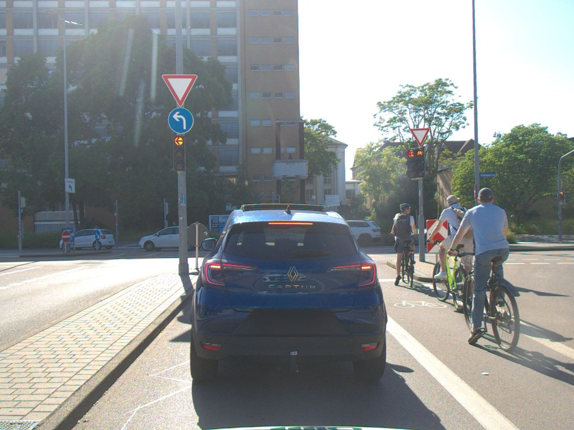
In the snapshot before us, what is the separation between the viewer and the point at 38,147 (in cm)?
4867

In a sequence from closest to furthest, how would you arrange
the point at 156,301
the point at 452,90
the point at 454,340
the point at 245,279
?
the point at 245,279
the point at 454,340
the point at 156,301
the point at 452,90

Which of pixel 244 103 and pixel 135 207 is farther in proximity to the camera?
pixel 244 103

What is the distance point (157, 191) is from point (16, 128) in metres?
13.0

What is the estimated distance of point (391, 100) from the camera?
220 ft

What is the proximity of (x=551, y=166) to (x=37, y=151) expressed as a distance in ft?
135

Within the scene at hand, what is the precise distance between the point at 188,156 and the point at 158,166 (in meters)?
2.94

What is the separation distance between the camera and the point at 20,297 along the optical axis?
1123 cm

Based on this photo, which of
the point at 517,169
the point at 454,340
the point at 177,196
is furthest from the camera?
the point at 177,196

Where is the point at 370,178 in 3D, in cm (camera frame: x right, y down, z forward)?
(1112, -462, 7736)

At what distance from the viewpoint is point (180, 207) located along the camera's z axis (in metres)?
53.0

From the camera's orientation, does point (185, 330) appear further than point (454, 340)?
Yes

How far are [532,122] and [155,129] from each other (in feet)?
104

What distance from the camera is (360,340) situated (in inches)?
193

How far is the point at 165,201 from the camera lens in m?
52.7

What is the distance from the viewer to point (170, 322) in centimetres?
793

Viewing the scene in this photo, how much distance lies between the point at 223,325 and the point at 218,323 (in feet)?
0.18

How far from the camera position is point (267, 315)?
15.6 ft

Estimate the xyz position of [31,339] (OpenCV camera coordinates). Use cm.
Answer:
(-291, 135, 660)

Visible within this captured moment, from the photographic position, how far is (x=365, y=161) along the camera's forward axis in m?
79.4

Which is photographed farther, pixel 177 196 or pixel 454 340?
pixel 177 196

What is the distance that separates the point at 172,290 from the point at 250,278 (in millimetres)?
6218

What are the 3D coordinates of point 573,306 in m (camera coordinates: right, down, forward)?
(4.79, 1.47, 9.71)
